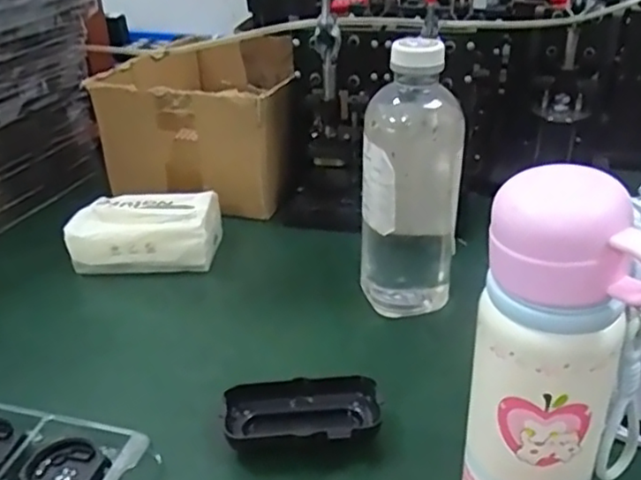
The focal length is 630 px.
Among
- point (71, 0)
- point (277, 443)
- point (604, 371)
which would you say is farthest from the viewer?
point (71, 0)

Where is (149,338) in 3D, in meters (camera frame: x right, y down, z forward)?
(-0.152, 0.088, 0.563)

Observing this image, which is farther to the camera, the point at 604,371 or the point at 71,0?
the point at 71,0

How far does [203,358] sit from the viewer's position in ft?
1.709

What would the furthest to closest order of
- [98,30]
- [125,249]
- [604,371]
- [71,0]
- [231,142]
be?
1. [98,30]
2. [71,0]
3. [231,142]
4. [125,249]
5. [604,371]

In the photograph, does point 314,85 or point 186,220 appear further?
point 314,85

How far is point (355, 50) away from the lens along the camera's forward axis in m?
0.681

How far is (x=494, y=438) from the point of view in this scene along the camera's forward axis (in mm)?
351

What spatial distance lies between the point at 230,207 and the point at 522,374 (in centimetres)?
47.2

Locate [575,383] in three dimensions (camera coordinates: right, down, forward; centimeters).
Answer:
(12.7, 7.1, 31.5)

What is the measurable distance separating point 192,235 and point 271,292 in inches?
3.78

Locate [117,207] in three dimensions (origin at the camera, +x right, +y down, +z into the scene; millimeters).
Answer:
(-214, -34, 667)

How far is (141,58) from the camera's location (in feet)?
2.727

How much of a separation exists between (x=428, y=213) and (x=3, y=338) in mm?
409

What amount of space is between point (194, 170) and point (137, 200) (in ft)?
0.271

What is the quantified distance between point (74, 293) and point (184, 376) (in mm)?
193

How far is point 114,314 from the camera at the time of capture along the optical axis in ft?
1.967

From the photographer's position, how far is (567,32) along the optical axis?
0.734 metres

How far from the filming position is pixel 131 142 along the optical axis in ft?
2.396

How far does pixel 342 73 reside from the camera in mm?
687

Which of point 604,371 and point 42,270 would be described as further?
point 42,270

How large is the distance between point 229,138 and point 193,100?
0.057 meters

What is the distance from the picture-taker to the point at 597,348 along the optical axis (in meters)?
0.307
